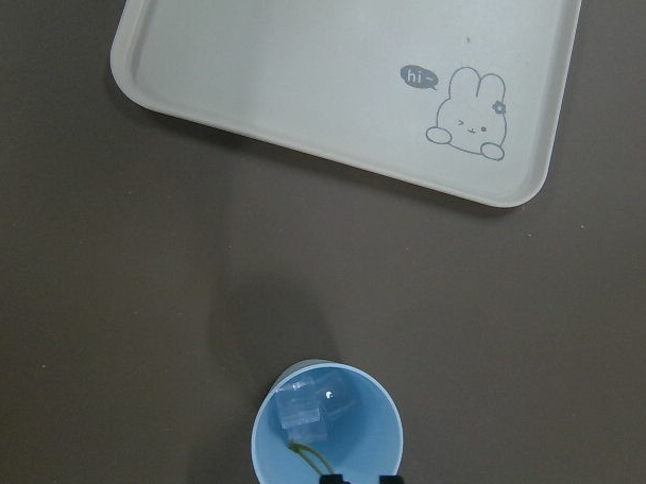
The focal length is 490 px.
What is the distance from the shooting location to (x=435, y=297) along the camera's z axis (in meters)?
0.343

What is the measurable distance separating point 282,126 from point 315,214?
0.065 metres

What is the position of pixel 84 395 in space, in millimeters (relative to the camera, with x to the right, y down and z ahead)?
(-149, 96, 310)

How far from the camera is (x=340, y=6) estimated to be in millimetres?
354

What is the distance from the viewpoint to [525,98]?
0.364 metres

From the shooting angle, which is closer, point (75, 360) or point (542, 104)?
point (75, 360)

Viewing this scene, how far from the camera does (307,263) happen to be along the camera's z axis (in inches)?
13.18

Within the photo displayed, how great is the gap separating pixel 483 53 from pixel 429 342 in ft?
0.705

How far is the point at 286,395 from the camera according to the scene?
1.030ft

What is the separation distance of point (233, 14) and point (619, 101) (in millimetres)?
295

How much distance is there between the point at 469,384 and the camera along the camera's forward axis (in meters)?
0.340

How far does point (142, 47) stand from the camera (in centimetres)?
33.4

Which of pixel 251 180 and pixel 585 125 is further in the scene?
pixel 585 125

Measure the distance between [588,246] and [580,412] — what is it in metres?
0.118

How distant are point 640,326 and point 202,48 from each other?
371 mm

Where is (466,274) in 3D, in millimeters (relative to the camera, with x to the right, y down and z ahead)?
(101, 23, 347)

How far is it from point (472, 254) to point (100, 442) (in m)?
0.273

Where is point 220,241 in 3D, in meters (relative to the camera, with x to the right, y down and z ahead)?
(-0.068, 0.000, 0.329)

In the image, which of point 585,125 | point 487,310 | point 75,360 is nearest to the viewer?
point 75,360

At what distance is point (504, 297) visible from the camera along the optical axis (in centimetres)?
34.9

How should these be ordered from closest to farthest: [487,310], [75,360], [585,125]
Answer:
[75,360] < [487,310] < [585,125]

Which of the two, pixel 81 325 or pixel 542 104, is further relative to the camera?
pixel 542 104

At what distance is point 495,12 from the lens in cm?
36.8
